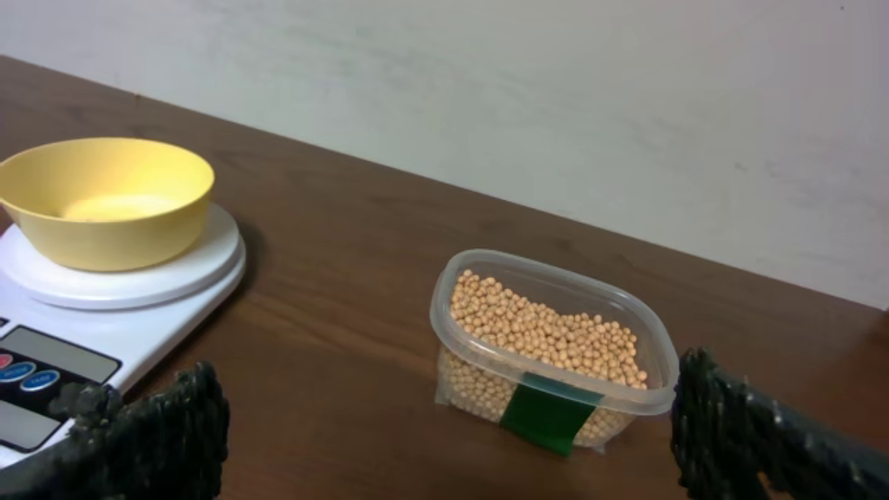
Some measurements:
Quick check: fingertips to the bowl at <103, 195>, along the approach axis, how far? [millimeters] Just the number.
243

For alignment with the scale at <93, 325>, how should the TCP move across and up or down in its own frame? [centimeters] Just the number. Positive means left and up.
+20.7, -8.2

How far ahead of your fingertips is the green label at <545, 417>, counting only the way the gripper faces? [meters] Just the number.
0.136

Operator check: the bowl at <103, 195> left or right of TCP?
left

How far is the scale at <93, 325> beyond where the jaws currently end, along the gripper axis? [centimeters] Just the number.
14.9

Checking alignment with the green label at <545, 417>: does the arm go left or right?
right

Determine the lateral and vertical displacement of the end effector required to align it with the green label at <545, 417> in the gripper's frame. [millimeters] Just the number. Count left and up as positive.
-63, -138

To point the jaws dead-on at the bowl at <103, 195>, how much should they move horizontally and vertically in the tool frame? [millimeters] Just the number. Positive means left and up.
+251, -31

